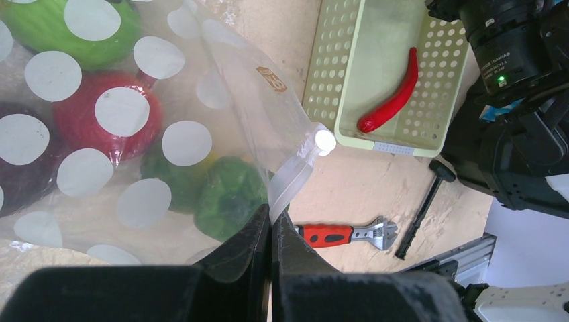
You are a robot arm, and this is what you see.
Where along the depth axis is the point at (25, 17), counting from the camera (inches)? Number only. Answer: 7.9
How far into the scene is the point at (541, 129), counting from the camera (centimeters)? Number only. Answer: 25.4
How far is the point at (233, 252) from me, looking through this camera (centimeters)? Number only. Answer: 8.4
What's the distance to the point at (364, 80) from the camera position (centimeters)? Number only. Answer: 41.7
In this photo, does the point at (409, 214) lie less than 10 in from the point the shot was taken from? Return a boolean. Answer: False
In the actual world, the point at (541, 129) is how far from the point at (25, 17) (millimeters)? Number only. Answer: 417
